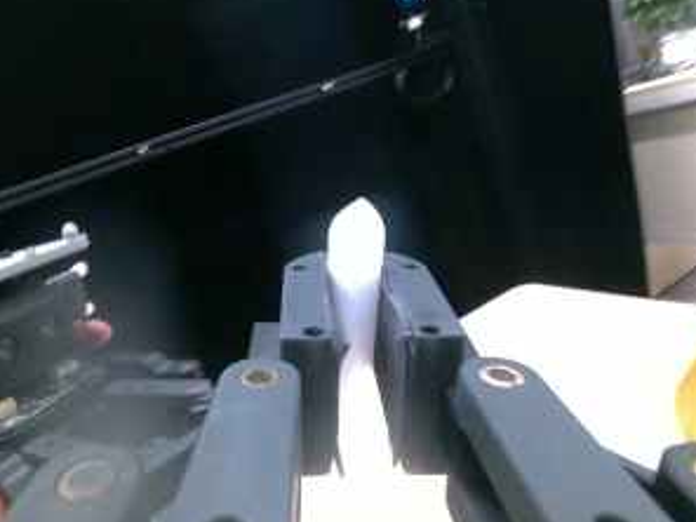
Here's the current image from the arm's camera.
the strip at (356, 311) camera distance: 9.7 centimeters.
closer to viewer the surface at (661, 346) vs the surface at (170, 217): The surface at (661, 346).
the surface at (525, 410) distance from viewpoint: 6.6 centimeters.
the surface at (290, 24) depth from viewpoint: 144.1 centimeters.
nearer item, the surface at (109, 393) vs the surface at (276, 219): The surface at (109, 393).
